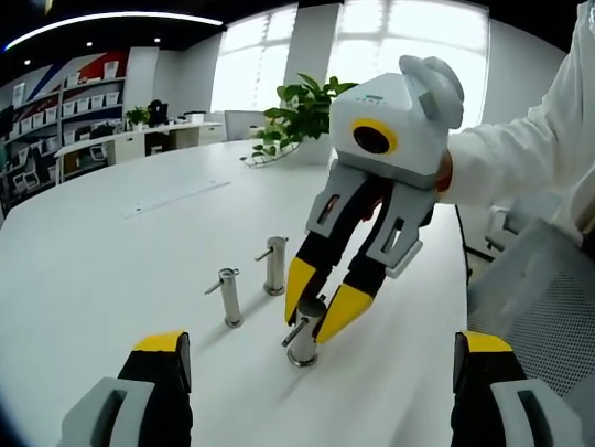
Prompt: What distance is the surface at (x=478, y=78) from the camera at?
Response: 1472 mm.

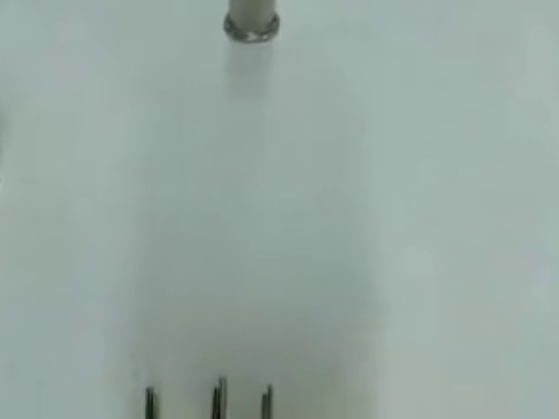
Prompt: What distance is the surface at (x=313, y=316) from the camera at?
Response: 135 mm.

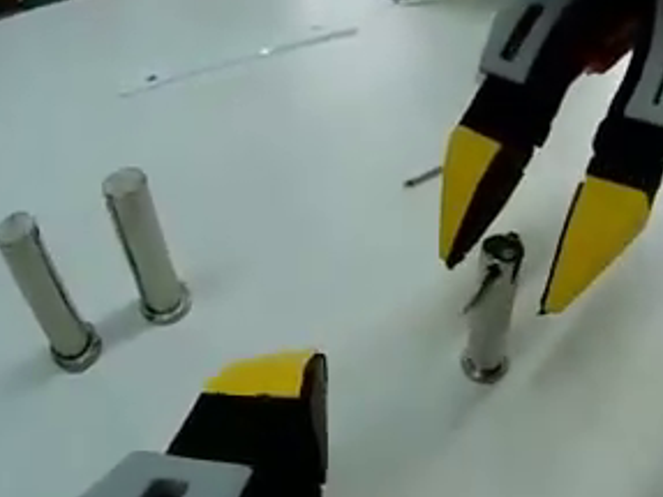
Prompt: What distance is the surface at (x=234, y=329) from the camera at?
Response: 211 mm.

